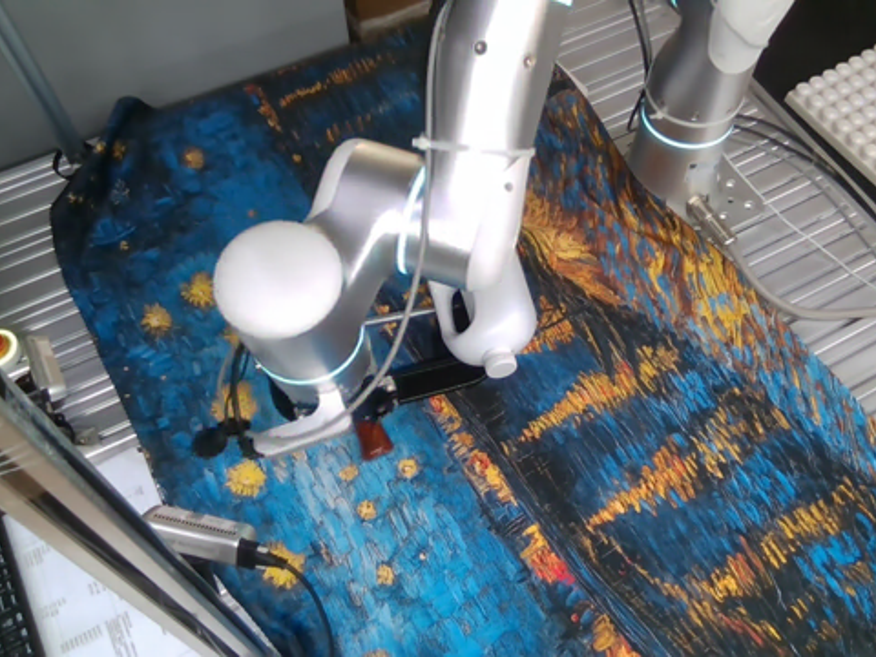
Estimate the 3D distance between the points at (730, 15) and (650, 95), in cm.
19.6
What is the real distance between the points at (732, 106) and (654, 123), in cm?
10.2
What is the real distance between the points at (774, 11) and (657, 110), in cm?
19.3
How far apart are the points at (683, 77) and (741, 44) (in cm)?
8.5
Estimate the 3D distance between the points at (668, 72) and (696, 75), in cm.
4.0
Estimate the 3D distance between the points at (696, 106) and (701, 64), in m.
0.065
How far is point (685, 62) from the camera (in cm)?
100.7
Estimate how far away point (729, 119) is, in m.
1.084
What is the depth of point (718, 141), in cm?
111.2
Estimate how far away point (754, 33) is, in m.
0.950
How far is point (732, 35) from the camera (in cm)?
93.3
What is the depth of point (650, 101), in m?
1.098
